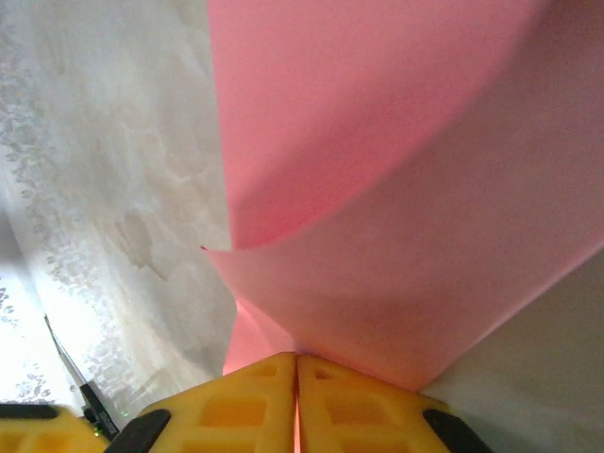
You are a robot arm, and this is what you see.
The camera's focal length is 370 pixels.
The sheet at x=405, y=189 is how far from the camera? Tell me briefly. The sheet at x=405, y=189 lies at roughly 5.6 centimetres from the camera.
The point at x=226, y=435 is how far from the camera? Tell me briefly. The point at x=226, y=435 lies at roughly 5.7 centimetres from the camera.
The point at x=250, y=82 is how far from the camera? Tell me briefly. The point at x=250, y=82 lies at roughly 7.2 centimetres from the camera.
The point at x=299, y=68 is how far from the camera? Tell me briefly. The point at x=299, y=68 lies at roughly 6.2 centimetres from the camera.
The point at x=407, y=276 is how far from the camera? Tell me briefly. The point at x=407, y=276 lies at roughly 6.1 centimetres from the camera.
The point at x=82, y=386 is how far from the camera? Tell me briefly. The point at x=82, y=386 lies at roughly 51.0 centimetres from the camera.
